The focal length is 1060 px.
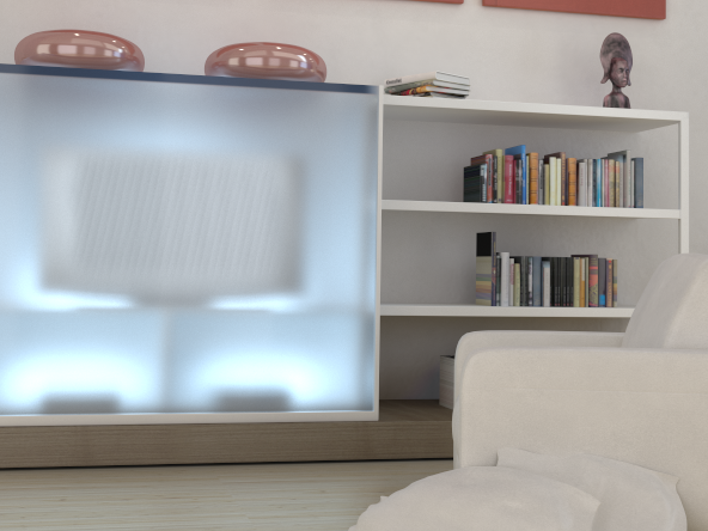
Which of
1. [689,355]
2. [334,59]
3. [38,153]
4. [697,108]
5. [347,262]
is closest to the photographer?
[689,355]

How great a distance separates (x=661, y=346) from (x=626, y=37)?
109 inches

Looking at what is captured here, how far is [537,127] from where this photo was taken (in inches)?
211

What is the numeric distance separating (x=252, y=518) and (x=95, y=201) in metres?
1.46

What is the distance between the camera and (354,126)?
14.4 feet

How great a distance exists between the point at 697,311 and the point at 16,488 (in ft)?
7.68

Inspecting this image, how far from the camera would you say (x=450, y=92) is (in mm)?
4838

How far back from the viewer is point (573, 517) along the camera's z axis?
2800 mm

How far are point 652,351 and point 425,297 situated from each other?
7.33 feet

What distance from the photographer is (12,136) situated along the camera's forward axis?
159 inches

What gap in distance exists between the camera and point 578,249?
213 inches

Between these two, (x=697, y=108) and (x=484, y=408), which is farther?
(x=697, y=108)

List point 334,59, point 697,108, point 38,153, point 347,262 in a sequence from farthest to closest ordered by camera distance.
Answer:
1. point 697,108
2. point 334,59
3. point 347,262
4. point 38,153

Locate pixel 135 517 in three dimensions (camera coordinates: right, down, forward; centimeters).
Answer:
(-68, 79, 334)

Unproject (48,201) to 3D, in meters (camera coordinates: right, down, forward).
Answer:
(-1.19, -0.25, 4.06)

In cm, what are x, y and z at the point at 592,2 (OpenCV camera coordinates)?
(121, -134, 540)

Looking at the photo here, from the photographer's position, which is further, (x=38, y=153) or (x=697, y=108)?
(x=697, y=108)

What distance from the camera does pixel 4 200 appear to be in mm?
4019

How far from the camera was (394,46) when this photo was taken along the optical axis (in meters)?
5.16

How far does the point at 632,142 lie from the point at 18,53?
3077 millimetres

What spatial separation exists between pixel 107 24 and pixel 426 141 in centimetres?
163

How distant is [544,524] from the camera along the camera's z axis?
2759 millimetres
